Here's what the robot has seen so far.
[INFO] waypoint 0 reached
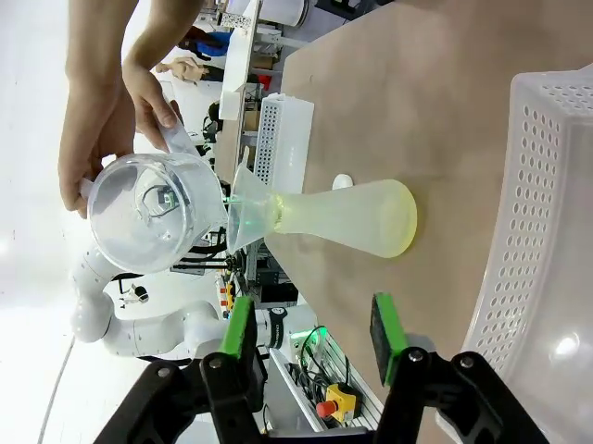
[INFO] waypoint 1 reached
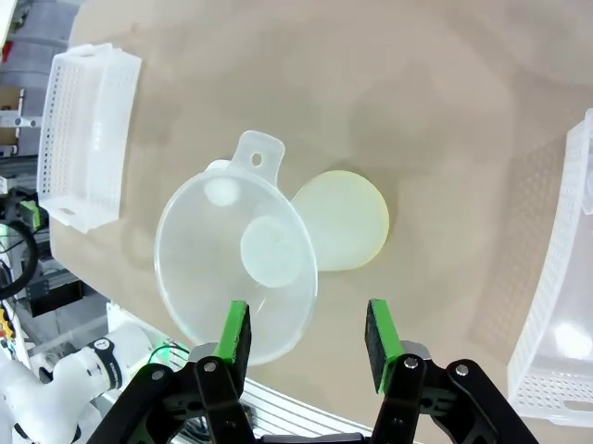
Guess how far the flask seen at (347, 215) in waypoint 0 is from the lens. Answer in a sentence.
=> The camera depth at the flask seen at (347, 215) in waypoint 0 is 14.8 inches.
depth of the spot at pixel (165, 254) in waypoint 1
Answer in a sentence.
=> The range from the camera to the spot at pixel (165, 254) in waypoint 1 is 7.1 inches.
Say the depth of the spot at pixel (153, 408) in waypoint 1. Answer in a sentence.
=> Relative to the camera, the spot at pixel (153, 408) in waypoint 1 sits at a depth of 3.3 inches.
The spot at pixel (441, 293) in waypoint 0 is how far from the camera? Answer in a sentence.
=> Relative to the camera, the spot at pixel (441, 293) in waypoint 0 sits at a depth of 14.0 inches.
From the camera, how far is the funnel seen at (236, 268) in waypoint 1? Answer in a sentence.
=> The funnel seen at (236, 268) in waypoint 1 lies at roughly 8.3 inches from the camera.
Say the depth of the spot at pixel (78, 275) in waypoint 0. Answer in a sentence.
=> The camera depth at the spot at pixel (78, 275) in waypoint 0 is 29.4 inches.
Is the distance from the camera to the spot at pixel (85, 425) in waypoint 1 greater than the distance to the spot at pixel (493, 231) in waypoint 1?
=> yes
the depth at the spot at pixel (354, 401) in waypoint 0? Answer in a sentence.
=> In camera coordinates, the spot at pixel (354, 401) in waypoint 0 has a depth of 28.3 inches.
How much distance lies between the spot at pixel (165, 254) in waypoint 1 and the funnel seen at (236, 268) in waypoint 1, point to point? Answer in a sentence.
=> The spot at pixel (165, 254) in waypoint 1 and the funnel seen at (236, 268) in waypoint 1 sit about 1.9 inches from each other.
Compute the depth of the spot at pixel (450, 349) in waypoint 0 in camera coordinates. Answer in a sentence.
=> The distance between the lens and the spot at pixel (450, 349) in waypoint 0 is 13.0 inches.
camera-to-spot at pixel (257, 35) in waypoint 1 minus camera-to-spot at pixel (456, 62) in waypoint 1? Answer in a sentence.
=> Taking the spot at pixel (456, 62) in waypoint 1 as the reference, the spot at pixel (257, 35) in waypoint 1 is farther away by 3.1 inches.
